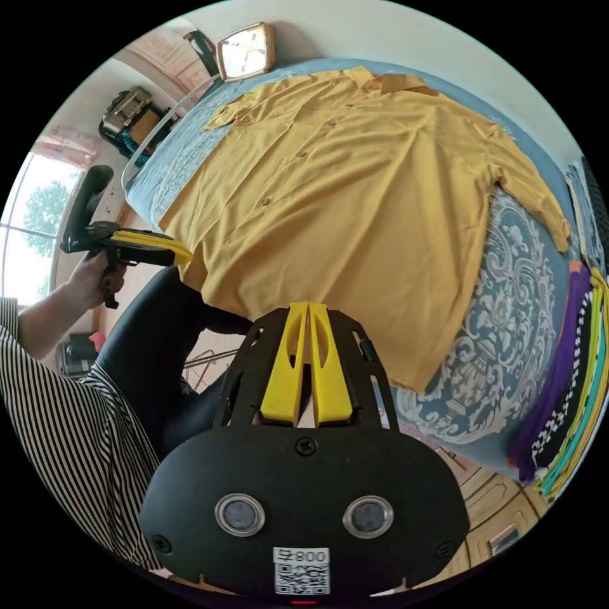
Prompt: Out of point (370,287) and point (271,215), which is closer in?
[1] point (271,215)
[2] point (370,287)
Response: [2]

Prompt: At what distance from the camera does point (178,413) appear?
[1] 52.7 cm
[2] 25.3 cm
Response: [2]

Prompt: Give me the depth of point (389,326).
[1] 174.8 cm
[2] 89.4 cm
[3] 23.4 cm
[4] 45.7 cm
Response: [3]

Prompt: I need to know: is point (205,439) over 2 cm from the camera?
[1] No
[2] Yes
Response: [2]

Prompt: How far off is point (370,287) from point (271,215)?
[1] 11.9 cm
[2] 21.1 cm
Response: [2]

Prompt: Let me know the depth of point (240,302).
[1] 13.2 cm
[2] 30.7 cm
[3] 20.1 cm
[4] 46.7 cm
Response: [2]

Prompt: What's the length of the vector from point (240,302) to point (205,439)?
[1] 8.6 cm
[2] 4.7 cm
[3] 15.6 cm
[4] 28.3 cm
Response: [4]

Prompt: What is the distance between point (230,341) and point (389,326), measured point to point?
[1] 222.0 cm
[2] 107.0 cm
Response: [2]

